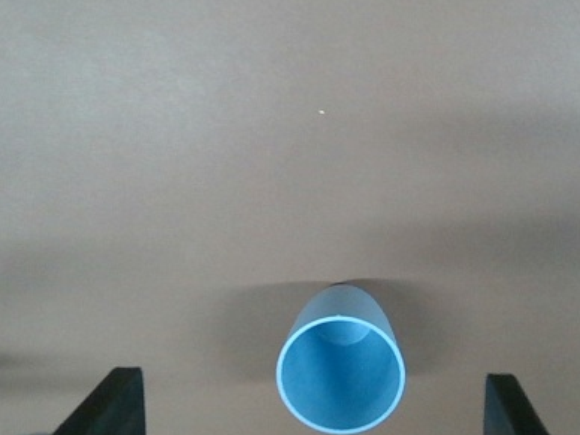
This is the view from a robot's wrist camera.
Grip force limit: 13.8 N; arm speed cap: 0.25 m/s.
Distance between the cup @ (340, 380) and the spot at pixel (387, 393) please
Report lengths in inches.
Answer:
2.1 inches.
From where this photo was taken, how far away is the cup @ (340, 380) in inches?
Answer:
16.8 inches.
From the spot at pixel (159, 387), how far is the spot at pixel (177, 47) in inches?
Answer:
10.6 inches.
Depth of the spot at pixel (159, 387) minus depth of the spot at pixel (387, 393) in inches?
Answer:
4.2 inches.
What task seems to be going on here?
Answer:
The gripper seems to be lining up to pick up the blue cup.
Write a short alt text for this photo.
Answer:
A blue cup rests on a plain greyish-beige surface between two dark gripper fingers.
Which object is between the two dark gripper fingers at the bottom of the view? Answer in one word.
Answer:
Cup
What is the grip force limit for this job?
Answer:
13.8 N
